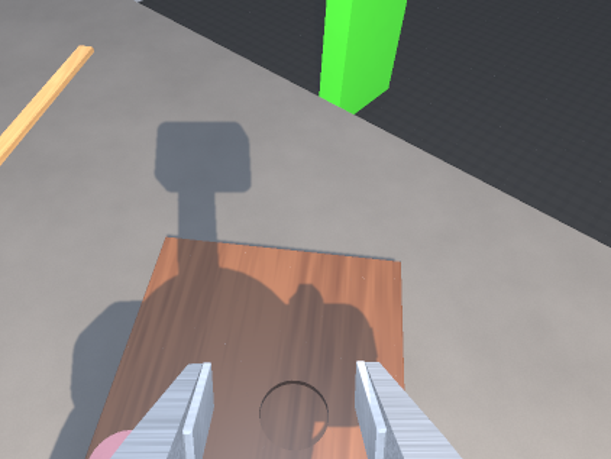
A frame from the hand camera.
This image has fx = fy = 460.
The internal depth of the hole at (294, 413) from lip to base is 4mm.
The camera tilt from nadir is 40°.
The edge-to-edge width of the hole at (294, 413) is 29mm.
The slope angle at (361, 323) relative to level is 0°.
